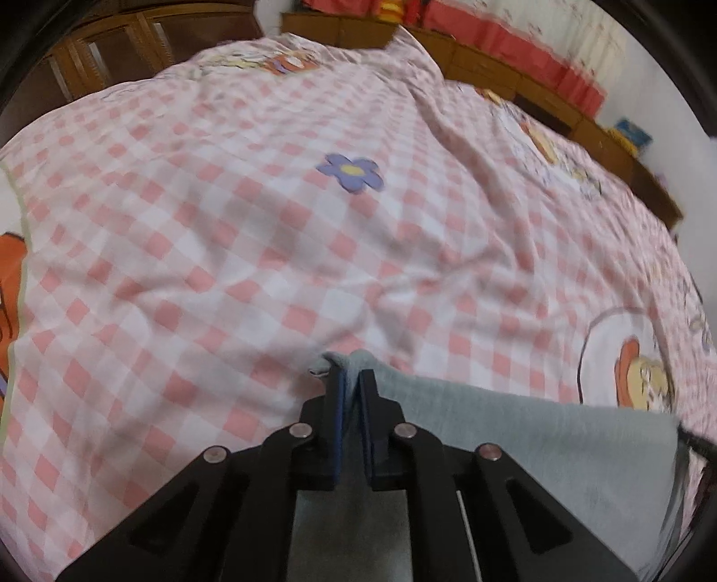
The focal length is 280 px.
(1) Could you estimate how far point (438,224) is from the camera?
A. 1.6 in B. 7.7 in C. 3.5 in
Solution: B
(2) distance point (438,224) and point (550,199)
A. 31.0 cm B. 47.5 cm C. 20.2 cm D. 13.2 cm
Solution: C
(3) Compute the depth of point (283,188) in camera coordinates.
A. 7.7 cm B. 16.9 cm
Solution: B
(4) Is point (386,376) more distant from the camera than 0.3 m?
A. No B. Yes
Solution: A
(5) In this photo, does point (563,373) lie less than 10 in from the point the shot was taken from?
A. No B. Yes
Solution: B
